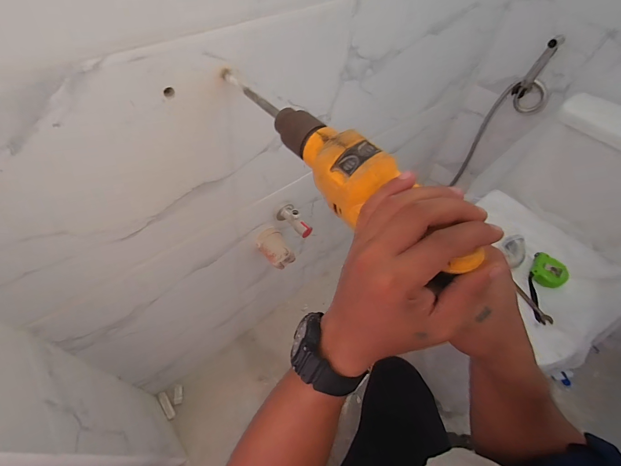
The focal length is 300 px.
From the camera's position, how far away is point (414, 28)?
57.5 cm

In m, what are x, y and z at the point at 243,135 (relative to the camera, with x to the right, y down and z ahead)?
(-0.100, -0.146, 0.457)

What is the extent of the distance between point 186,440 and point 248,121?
2.743ft

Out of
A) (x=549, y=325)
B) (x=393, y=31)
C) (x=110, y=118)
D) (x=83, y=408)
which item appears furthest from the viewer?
(x=549, y=325)

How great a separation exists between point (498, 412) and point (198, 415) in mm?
801

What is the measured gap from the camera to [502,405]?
12.04 inches

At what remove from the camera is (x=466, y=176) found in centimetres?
108.8

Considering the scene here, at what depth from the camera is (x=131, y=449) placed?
508mm

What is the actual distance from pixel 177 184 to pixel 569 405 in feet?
3.911

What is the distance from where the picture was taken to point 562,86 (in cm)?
79.7

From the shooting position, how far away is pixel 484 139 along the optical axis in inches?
38.08

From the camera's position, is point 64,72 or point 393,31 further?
point 393,31

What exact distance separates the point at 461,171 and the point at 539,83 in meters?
0.350

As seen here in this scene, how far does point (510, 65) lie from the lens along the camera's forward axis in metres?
0.802

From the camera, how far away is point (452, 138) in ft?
3.286

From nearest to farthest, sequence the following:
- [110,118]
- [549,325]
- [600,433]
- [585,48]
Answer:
[110,118]
[549,325]
[585,48]
[600,433]

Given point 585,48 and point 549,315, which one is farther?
point 585,48

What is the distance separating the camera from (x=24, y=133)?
0.287m

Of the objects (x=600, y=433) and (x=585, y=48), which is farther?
(x=600, y=433)

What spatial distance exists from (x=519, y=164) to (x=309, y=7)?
65.3 centimetres

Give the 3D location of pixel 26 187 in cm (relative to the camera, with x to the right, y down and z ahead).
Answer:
(-29.5, -4.7, 31.6)

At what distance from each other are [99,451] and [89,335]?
176 mm

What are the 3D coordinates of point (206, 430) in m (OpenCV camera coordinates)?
(-0.284, 0.541, 0.836)
